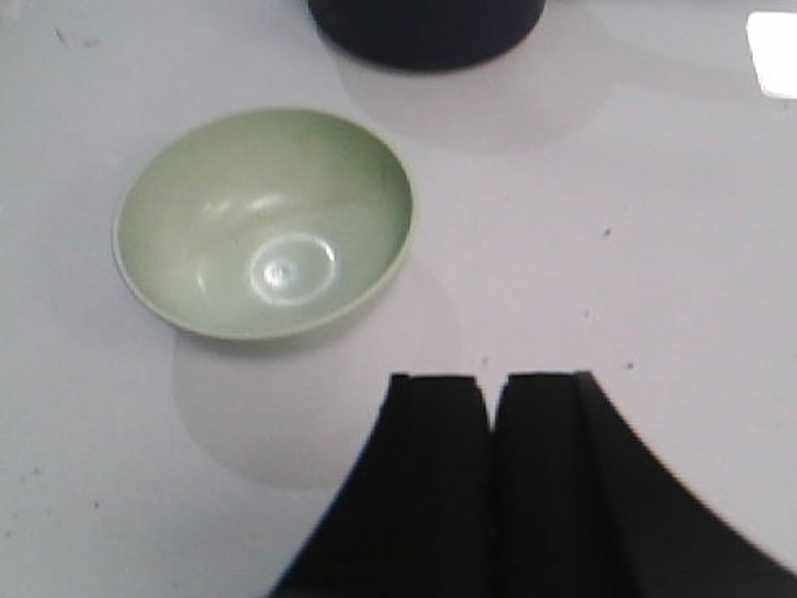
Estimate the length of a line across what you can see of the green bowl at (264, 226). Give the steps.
True size ≈ 13.7 cm
Edges: (113, 246), (412, 203)
Size in pixels = sqrt((412 - 113)^2 + (246 - 203)^2) = 302 px
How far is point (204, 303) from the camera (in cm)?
40.7
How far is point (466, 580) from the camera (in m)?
0.073
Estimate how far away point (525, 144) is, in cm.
48.3
